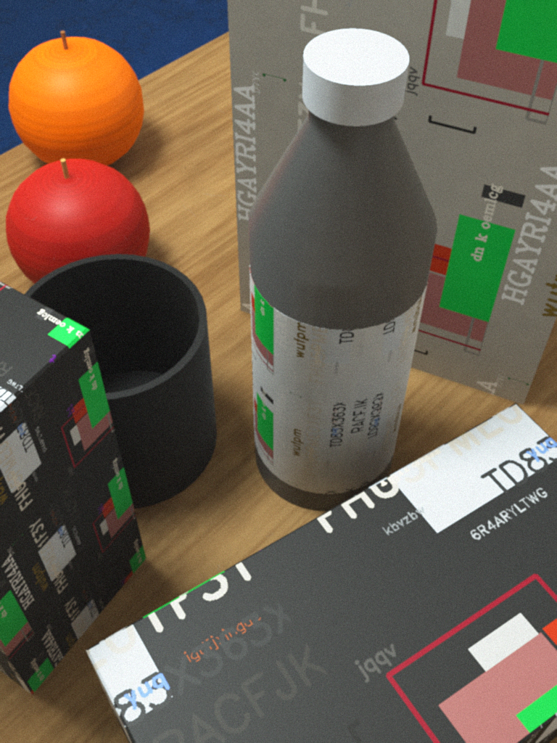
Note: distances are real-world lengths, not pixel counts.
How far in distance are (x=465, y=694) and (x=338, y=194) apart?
15.9 centimetres

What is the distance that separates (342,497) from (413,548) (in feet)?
0.249

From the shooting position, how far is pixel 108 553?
0.326 metres

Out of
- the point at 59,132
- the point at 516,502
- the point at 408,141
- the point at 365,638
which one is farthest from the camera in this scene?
the point at 59,132

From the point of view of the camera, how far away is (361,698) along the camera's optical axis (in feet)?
0.857

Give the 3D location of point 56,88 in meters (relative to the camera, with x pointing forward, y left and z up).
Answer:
(0.471, 0.123, 0.157)

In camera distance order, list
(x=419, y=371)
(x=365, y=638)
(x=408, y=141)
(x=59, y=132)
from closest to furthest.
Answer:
(x=365, y=638) → (x=408, y=141) → (x=419, y=371) → (x=59, y=132)

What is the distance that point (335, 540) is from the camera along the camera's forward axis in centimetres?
29.6

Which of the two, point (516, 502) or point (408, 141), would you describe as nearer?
point (516, 502)

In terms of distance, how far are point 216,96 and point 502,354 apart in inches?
11.73

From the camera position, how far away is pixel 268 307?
0.292 metres

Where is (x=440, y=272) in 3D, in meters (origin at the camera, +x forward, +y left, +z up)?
(0.373, -0.071, 0.044)

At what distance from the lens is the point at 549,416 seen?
40.9 cm

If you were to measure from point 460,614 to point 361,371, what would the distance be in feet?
0.290

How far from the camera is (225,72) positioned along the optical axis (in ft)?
1.968

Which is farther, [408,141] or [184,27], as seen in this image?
[184,27]

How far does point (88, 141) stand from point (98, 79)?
3.4cm

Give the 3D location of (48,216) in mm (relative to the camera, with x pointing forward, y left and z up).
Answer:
(407, 110, 74)

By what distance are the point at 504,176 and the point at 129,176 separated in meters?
0.272

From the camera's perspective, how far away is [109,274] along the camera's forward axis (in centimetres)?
36.9

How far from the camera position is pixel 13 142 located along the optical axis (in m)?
1.605

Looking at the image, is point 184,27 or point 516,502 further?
point 184,27

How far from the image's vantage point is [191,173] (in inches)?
20.74
